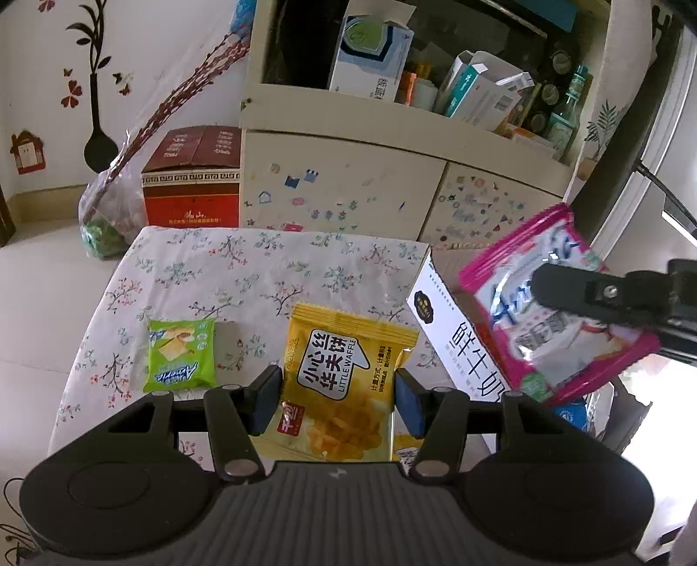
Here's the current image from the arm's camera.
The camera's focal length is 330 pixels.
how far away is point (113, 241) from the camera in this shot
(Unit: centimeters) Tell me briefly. Point (113, 241) is at a depth of 67.3 centimeters.
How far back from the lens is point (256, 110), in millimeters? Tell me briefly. Point (256, 110) lies at roughly 310 millimeters from the camera.
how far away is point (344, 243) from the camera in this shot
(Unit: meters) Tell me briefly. Looking through the camera, point (344, 243) is about 0.431 meters away.
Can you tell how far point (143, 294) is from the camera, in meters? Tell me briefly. The camera sees point (143, 294) at a depth of 0.314 meters.
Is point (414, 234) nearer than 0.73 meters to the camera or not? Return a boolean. true
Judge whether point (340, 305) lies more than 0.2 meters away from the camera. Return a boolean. true
